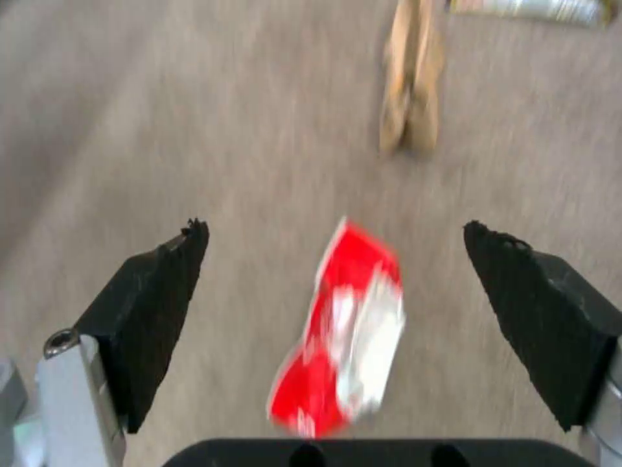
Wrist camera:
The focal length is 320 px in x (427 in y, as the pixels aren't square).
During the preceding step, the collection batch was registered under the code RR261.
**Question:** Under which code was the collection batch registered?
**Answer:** The collection batch was registered under the code RR261.

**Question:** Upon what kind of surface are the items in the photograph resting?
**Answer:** The items are resting on a plain greyish-brown surface.

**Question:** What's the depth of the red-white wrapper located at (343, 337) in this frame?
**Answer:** 285 millimeters

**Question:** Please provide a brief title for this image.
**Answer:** Gripper poised above scattered items

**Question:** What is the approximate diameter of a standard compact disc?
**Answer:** 12 centimetres

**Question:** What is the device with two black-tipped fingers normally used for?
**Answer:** Grasping and picking up objects

